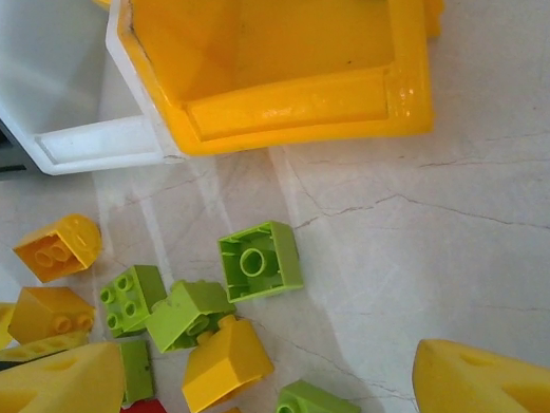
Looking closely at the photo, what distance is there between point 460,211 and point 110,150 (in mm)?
184

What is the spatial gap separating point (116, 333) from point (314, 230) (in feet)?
0.417

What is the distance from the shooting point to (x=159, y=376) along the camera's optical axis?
0.237 metres

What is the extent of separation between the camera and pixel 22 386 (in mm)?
69

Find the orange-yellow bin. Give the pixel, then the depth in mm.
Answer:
(307, 116), 172 mm

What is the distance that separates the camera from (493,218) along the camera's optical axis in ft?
0.555

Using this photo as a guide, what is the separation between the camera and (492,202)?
17.0cm

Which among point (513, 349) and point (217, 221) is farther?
point (217, 221)

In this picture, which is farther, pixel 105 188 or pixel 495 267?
pixel 105 188

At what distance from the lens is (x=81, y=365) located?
0.076 metres

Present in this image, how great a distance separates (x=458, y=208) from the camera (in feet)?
0.577

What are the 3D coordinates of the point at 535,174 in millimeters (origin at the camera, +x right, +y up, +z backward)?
(102, 12, -165)

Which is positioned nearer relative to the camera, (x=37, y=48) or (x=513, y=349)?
(x=513, y=349)

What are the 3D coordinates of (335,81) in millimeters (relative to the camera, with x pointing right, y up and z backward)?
(23, 48, -160)

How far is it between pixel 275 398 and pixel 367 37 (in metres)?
0.182

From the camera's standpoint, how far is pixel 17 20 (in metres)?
0.245

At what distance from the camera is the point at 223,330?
0.202 metres

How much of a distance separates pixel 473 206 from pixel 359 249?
51 millimetres
